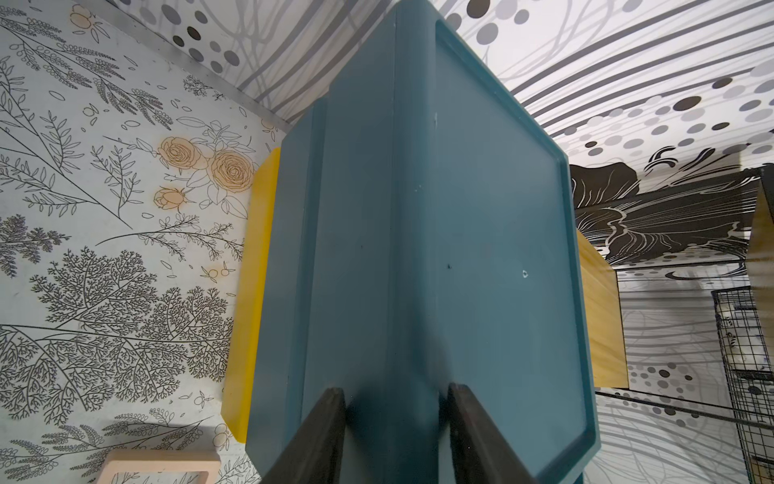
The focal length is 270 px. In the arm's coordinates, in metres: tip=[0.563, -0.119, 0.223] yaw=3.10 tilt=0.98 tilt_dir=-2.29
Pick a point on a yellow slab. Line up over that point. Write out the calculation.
Yellow slab: at (238, 385)
Where the gripper would land: (392, 396)
Gap right in the image ≈ -0.008 m
Gap up in the image ≈ -0.022 m (measured in the arm's xy plane; from this camera angle, the point appears above the landing spot)
Image right, in the arm's axes = (cos(yaw), sin(yaw)) = (cos(3.10), sin(3.10)) = (-0.999, 0.042)
Image up, in the arm's axes = (-sin(yaw), cos(yaw)) = (-0.042, -0.999)
Move = gap right * image right + gap up * image up = -0.008 * (-0.999, 0.042) + (-0.022) * (-0.042, -0.999) = (0.009, 0.022) m
Goal = tip + move = (0.563, -0.119) + (0.009, 0.022) = (0.572, -0.097) m
Distance to move = sqrt(0.009^2 + 0.022^2) = 0.024 m
Lined up to begin with (within 0.02 m)? 0.024 >= 0.02, so no
